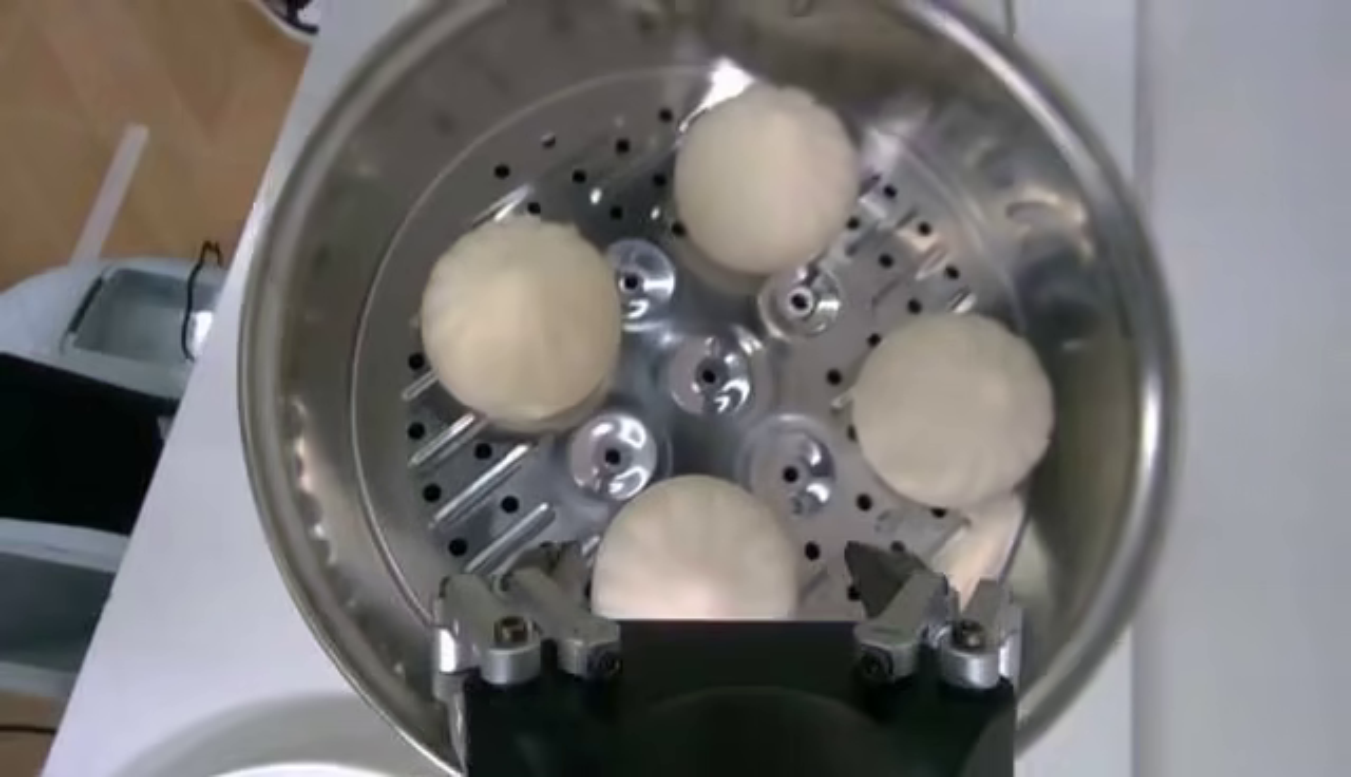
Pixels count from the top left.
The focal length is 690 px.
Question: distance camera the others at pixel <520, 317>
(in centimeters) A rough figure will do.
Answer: 25 centimeters

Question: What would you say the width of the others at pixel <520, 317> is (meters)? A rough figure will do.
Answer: 0.07 meters

